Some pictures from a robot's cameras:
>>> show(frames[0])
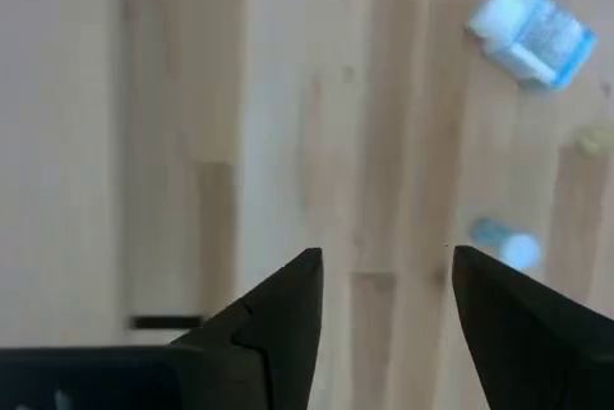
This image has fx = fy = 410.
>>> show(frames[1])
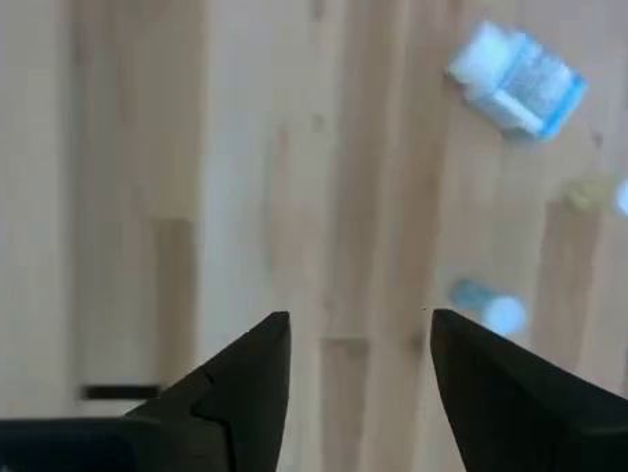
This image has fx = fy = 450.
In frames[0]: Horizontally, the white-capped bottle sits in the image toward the right.
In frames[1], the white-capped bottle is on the right.
